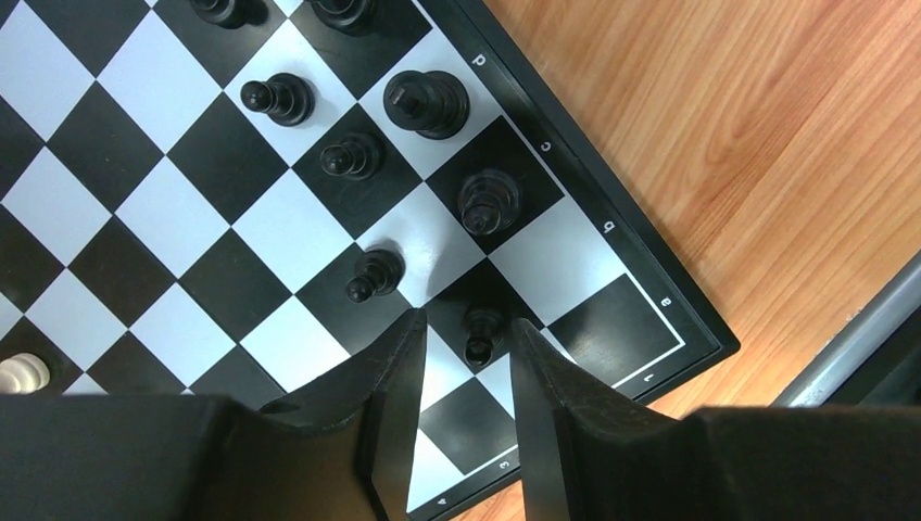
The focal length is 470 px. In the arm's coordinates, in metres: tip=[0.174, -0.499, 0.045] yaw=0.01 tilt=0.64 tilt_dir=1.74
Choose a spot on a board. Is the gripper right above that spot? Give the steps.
Board: pixel (187, 238)
Spot straight below the gripper: (469, 314)
Offset right in the image ≈ -0.101 m
Offset up in the image ≈ 0.022 m
Image right, in the arm's axes = (cos(yaw), sin(yaw)) = (cos(0.01), sin(0.01)) = (1.000, 0.010)
Image up, in the arm's axes = (-sin(yaw), cos(yaw)) = (-0.010, 1.000)
Move = offset right × image right + offset up × image up = -0.101 × (1.000, 0.010) + 0.022 × (-0.010, 1.000) = (-0.101, 0.021) m
Goal = tip + move = (0.174, -0.499) + (-0.101, 0.021) = (0.073, -0.478) m
Distance to move = √((-0.101)² + 0.021²) = 0.103 m
Lined up (within 0.02 m)? 0.103 ≥ 0.02, so no
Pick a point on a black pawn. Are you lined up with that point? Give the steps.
Black pawn: pixel (279, 97)
Spot straight below the gripper: (469, 314)
Offset right in the image ≈ -0.055 m
Offset up in the image ≈ 0.069 m
Image right, in the arm's axes = (cos(yaw), sin(yaw)) = (cos(0.01), sin(0.01)) = (1.000, 0.010)
Image up, in the arm's axes = (-sin(yaw), cos(yaw)) = (-0.010, 1.000)
Move = offset right × image right + offset up × image up = -0.055 × (1.000, 0.010) + 0.069 × (-0.010, 1.000) = (-0.056, 0.068) m
Goal = tip + move = (0.174, -0.499) + (-0.056, 0.068) = (0.118, -0.431) m
Distance to move = √((-0.056)² + 0.068²) = 0.088 m
Lined up (within 0.02 m)? 0.088 ≥ 0.02, so no
